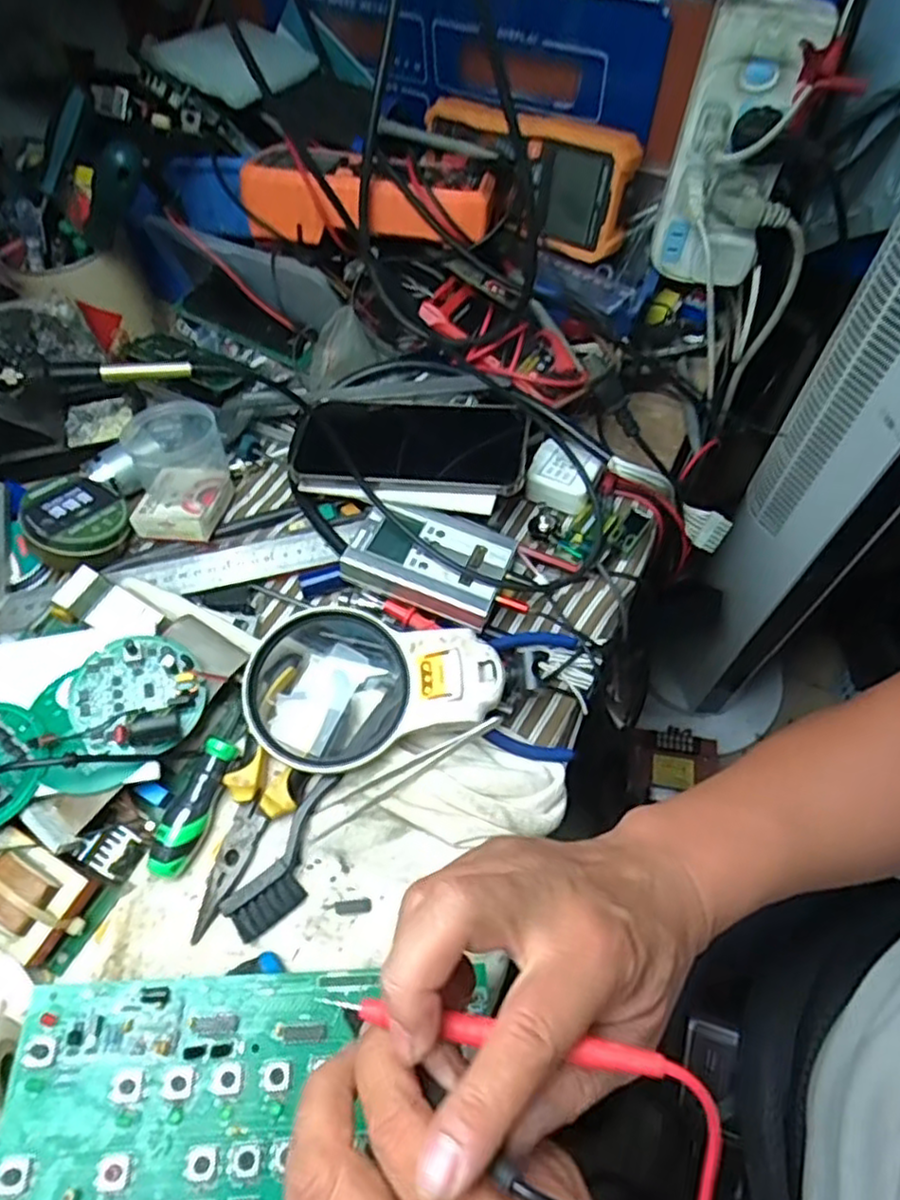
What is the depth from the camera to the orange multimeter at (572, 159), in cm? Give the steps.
Opposite edges: (425, 117), (641, 165)
True size across the line of sight ≈ 17.5 cm
Size in the image = √((641 − 425)² + (165 − 117)²) = 221 px
Focal length ≈ 710 px
Distance = focal length × true size ÷ size in the image = 710 × 17.5 ÷ 221 = 56.2 cm
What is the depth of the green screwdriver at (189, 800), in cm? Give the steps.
Opposite edges: (226, 741), (155, 876)
True size across the line of sight ≈ 8.7 cm
Size in the image = √((226 − 155)² + (876 − 741)²) = 153 px
Distance = focal length × true size ÷ size in the image = 710 × 8.7 ÷ 153 = 40.4 cm
